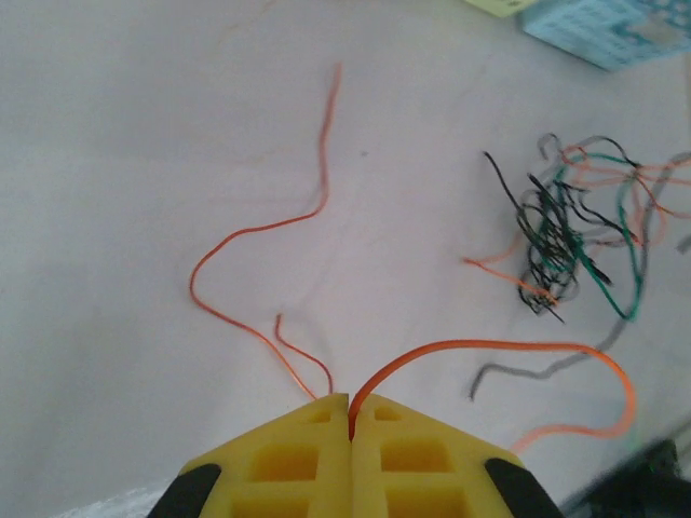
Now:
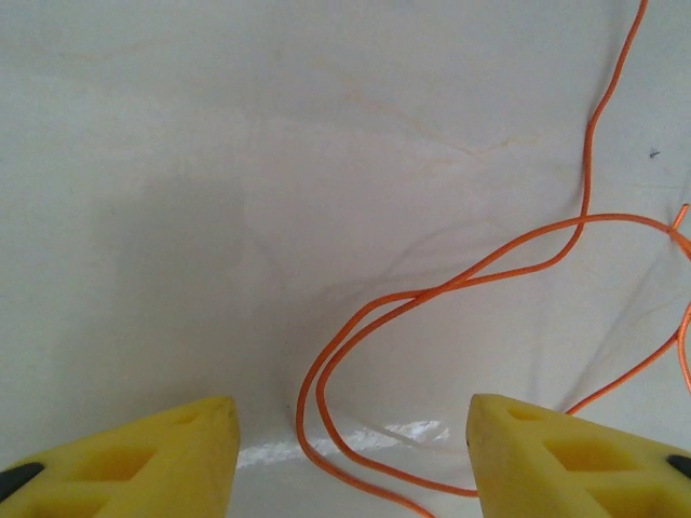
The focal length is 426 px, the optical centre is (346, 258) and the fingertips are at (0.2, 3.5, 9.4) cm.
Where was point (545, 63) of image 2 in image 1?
[290, 110]
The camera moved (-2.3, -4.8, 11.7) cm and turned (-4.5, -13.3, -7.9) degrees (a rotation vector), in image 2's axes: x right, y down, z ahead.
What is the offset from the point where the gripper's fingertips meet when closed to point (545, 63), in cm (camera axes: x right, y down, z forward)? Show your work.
In image 1: (290, 110)
Lens distortion: small
Without the rotation = (290, 110) rotated by (4.5, 13.3, 7.9) degrees = (413, 71)
Disparity in x = 413 - 545 = -132 px
Pixels from centre = 413 - 346 = 67 px
Depth = (focal length × move right - pixels from centre × move ahead) / disparity = (426 × (-2.3) - 67 × 11.7) / (-132) = (-979.8 - 783.9) / (-132) = -1763.7 / (-132) = 13.4 cm
Right of the camera = (x - centre x) × depth / focal length = (545 - 346) × 13.4 / 426 = 6.3 cm
Down from the camera = (y - centre y) × depth / focal length = (63 - 258) × 13.4 / 426 = -6.1 cm
From the fingertips = (right, down, depth) - fingertips = (6.3, -6.1, 13.4) - (0.2, 3.5, 9.4) = (6.1, -9.6, 4.0) cm
Between the fingers? no
